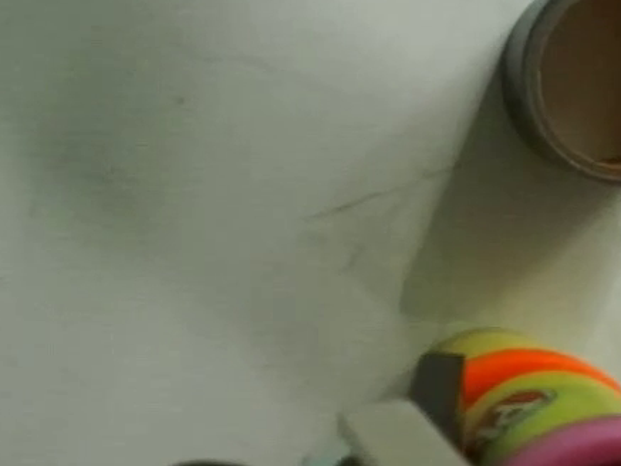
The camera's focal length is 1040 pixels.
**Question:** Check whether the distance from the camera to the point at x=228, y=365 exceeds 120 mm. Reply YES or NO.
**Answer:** YES

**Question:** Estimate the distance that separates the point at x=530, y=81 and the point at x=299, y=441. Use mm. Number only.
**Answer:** 101

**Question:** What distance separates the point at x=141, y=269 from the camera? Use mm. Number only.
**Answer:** 246

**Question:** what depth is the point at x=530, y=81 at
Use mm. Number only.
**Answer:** 213

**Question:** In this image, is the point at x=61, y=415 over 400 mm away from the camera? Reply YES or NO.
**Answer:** NO

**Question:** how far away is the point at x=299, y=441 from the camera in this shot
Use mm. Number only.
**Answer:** 250

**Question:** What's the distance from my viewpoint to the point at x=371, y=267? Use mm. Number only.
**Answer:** 244

